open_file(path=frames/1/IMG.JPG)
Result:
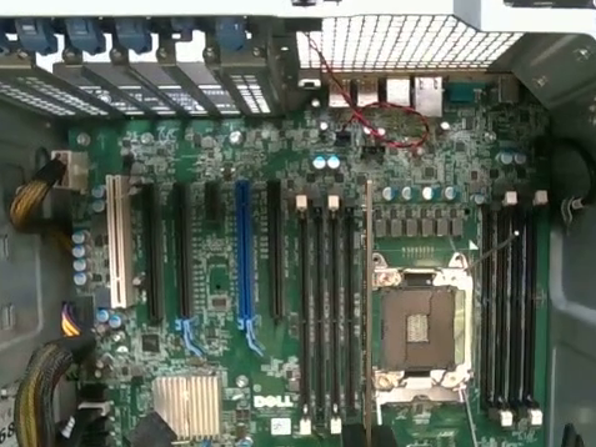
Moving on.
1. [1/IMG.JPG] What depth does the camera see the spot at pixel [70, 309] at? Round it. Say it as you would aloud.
Thirty-one centimetres.
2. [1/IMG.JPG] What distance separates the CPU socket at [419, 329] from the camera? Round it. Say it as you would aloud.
Thirty-three centimetres.
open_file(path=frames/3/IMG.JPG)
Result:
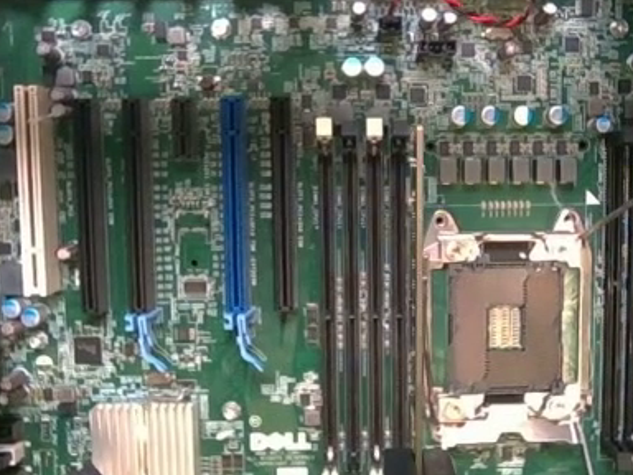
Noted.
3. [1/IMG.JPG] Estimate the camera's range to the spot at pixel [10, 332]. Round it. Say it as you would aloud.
Twenty-eight centimetres.
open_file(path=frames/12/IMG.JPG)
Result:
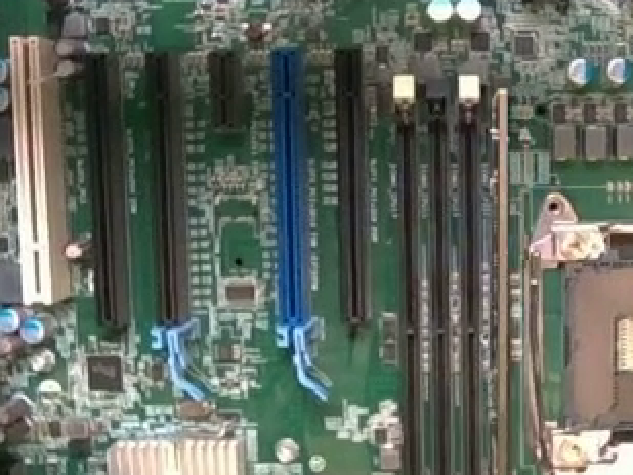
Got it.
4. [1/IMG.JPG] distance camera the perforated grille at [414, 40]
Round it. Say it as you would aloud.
Twenty-five centimetres.
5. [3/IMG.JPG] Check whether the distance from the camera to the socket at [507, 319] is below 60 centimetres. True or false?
True.
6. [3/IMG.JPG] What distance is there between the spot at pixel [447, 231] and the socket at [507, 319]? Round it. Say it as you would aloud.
Five centimetres.
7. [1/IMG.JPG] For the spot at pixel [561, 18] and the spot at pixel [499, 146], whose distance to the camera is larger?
The spot at pixel [499, 146].
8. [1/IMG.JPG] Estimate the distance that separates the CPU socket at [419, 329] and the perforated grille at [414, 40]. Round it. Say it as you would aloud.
Nineteen centimetres.
